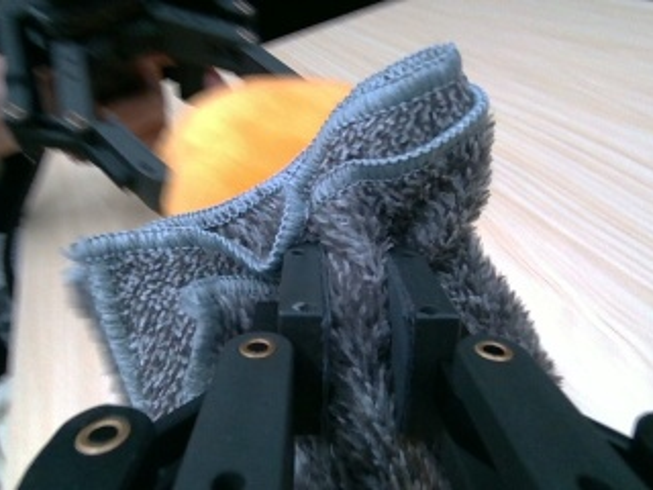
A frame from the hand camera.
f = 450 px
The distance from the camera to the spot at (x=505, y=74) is 0.379 meters.
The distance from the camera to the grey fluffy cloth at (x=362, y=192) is 0.097 meters.
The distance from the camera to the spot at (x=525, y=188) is 0.268 meters.
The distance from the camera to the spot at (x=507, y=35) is 0.438 meters.
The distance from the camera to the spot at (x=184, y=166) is 0.152 meters.
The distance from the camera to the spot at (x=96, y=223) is 0.313 meters.
